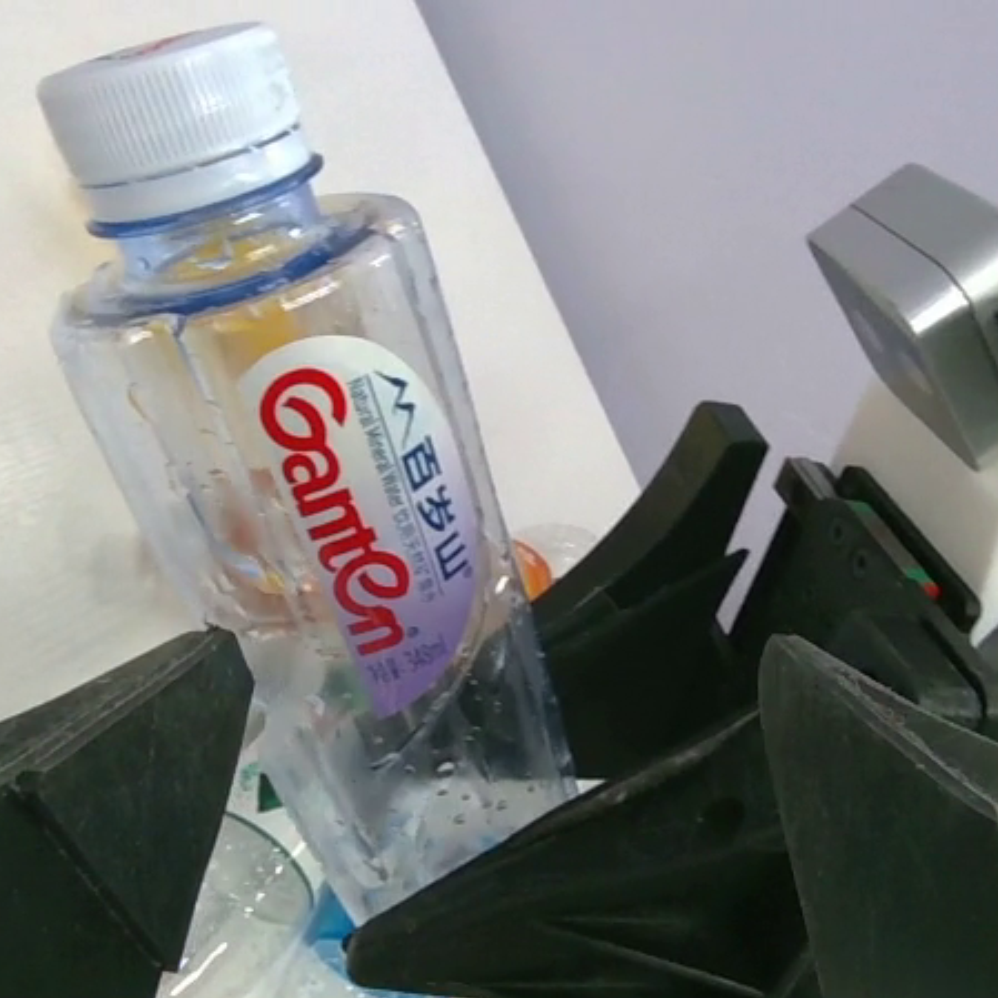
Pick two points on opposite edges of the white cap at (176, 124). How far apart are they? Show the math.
Actual size ~ 3.0 cm
Opposite edges: (62, 157), (291, 92)
Apparent size = sqrt((291 - 62)**2 + (157 - 92)**2) = 238 px
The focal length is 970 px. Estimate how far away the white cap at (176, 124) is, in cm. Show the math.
Distance from the camera = focal length * actual size / apparent size = 970 * 3.0 / 238 = 12.2 cm
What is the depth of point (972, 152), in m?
0.605
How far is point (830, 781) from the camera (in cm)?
11.3
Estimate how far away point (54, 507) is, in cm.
38.4
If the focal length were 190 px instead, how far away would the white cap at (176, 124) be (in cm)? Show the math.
Distance from the camera = focal length * actual size / apparent size = 190 * 3.0 / 238 = 2.4 cm
